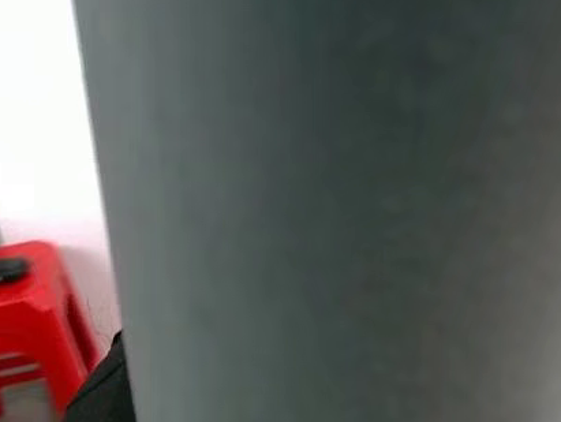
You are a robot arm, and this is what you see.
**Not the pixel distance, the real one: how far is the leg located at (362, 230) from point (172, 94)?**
0.9 in

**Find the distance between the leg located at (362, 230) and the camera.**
2.0 in

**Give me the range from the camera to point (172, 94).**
2.1 in

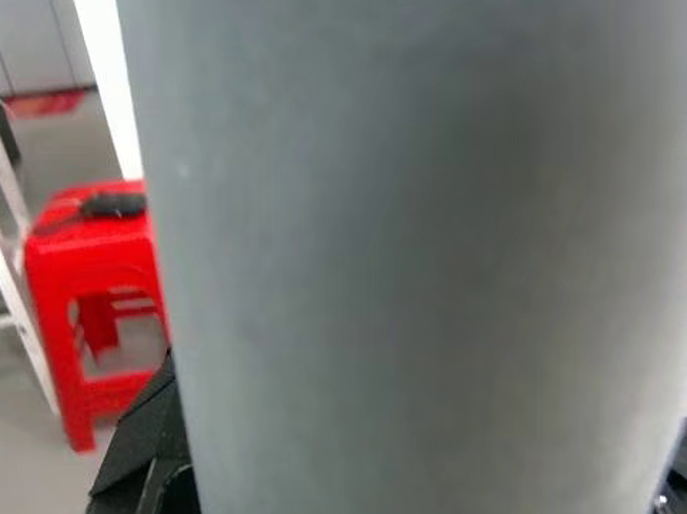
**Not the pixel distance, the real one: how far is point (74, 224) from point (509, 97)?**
42.4 in

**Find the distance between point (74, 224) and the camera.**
39.8 in

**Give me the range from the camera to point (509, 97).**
2.4 in

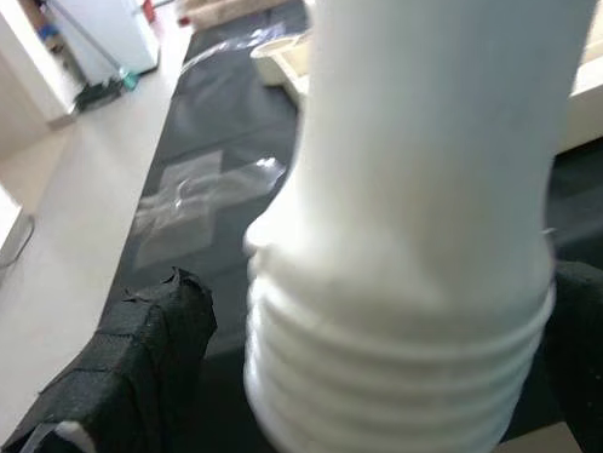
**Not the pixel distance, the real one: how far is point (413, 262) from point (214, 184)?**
13.9 in

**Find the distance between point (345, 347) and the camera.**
2.6 in

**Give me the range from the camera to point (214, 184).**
15.8 in

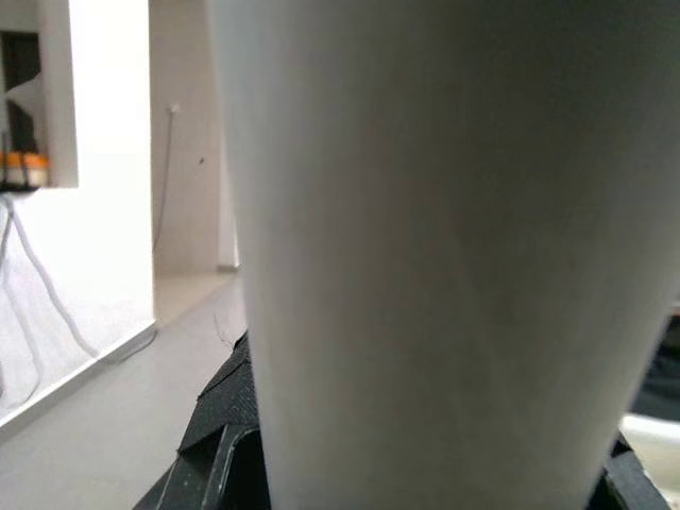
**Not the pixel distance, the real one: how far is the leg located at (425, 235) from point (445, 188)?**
0.2 in

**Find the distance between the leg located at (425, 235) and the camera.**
1.8 in

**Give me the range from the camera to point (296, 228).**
1.9 in

